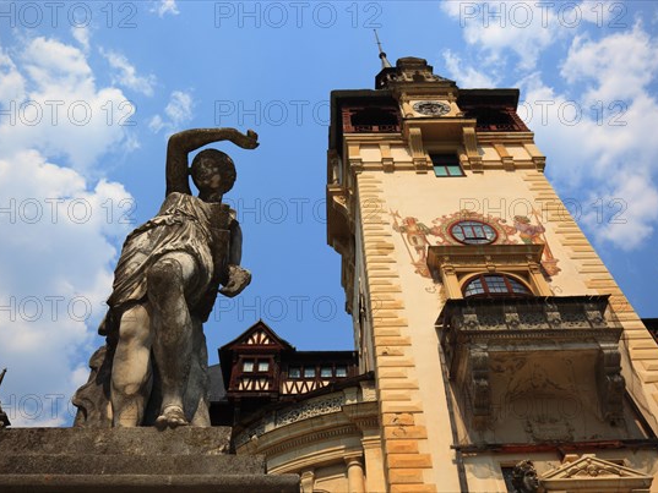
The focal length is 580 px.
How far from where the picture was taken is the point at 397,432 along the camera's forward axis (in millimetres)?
12900

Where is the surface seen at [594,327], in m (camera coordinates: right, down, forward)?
(6.29, 1.91, 13.56)

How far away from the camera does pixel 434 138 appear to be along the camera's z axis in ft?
78.1

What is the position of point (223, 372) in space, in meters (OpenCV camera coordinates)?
(-4.33, 5.19, 23.72)

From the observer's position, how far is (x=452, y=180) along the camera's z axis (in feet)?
70.1

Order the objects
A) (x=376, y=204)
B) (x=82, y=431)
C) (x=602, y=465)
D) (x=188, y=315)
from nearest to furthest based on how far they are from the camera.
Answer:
(x=82, y=431)
(x=188, y=315)
(x=602, y=465)
(x=376, y=204)

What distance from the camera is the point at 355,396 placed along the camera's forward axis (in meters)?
15.1

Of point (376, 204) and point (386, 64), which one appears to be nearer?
point (376, 204)

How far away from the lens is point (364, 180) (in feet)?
69.7

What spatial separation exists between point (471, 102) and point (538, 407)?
18394 mm

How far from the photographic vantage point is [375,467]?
1353 cm

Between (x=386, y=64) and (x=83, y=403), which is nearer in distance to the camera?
(x=83, y=403)

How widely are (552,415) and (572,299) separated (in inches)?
115

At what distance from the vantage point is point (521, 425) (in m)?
13.1

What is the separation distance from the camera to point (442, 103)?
26123 mm

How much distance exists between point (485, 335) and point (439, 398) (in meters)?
1.88

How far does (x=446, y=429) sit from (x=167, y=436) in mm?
10272

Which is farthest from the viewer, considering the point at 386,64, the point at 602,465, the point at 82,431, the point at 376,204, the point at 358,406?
the point at 386,64

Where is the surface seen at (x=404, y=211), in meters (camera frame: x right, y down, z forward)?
(2.60, -1.22, 19.69)

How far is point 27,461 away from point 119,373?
0.89 m

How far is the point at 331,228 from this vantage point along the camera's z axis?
85.6 ft

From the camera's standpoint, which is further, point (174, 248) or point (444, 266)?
point (444, 266)

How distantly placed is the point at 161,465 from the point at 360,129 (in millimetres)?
22950
